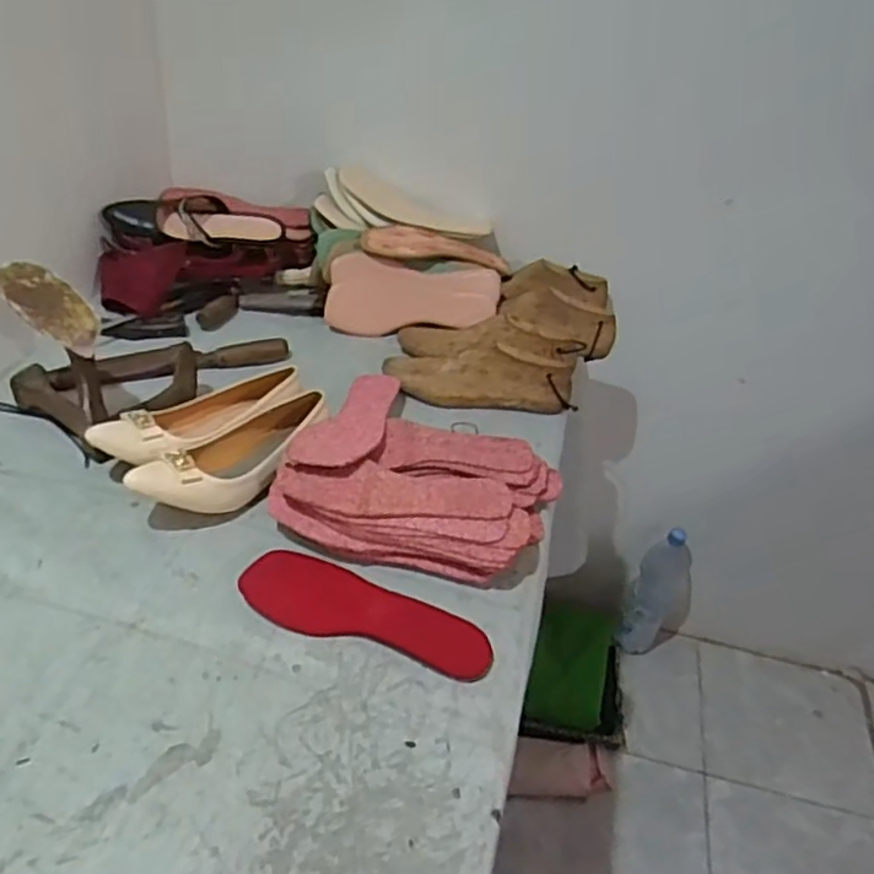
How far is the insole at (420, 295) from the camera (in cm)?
110.8
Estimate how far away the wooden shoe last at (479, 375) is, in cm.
100.6
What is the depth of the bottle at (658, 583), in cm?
159.3
